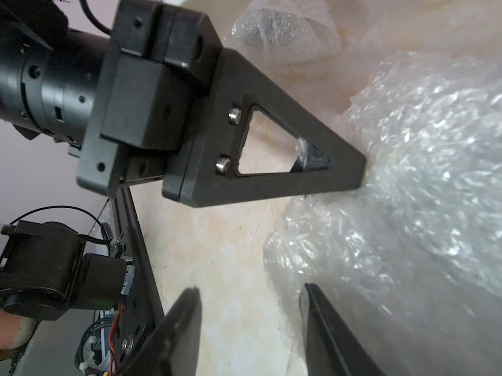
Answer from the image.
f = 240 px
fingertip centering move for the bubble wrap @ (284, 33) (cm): 3 to the right, 9 up
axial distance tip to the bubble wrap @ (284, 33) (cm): 21
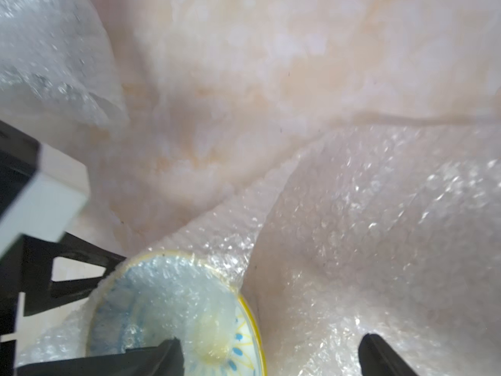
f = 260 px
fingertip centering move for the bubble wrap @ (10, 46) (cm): 22 to the left, 10 up
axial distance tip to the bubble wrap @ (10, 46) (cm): 18
